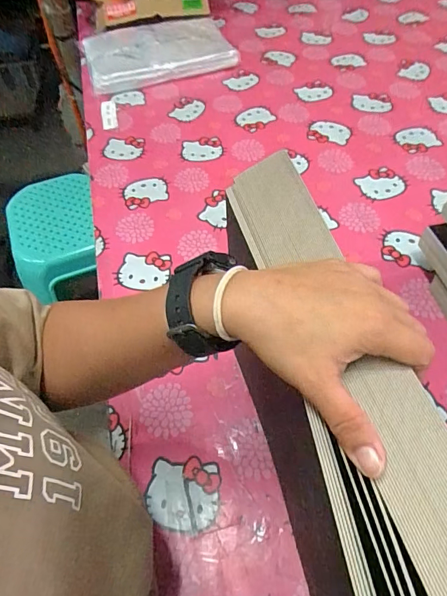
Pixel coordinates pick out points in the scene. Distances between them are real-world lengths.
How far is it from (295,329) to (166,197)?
556 millimetres

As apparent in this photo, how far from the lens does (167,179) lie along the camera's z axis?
0.74 metres

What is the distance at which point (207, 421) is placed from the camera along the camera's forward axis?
0.49m

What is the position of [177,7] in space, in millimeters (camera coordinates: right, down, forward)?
(-112, -705, 1015)

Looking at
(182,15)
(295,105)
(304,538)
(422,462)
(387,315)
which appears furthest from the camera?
(182,15)

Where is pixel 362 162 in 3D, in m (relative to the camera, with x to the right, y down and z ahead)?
(0.247, -0.241, 0.742)

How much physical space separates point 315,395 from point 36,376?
208mm

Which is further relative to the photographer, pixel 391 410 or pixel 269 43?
pixel 269 43

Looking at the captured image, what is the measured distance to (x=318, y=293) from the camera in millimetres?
239

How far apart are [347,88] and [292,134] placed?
0.743 ft

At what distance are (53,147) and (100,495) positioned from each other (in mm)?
2183

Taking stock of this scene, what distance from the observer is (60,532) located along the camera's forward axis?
0.724 ft

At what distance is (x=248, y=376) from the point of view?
0.52 metres

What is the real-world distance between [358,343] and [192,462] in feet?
1.00

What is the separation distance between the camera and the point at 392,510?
0.664ft

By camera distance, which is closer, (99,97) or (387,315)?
(387,315)

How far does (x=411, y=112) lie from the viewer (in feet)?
2.75

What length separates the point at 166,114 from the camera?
881 millimetres

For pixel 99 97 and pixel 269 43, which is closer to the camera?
pixel 99 97

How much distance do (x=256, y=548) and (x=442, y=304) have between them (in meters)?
0.39

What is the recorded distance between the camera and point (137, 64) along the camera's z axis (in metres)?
0.94

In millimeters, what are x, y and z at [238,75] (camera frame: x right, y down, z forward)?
(34, -504, 948)

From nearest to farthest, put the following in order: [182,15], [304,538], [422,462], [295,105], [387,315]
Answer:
[422,462] < [387,315] < [304,538] < [295,105] < [182,15]
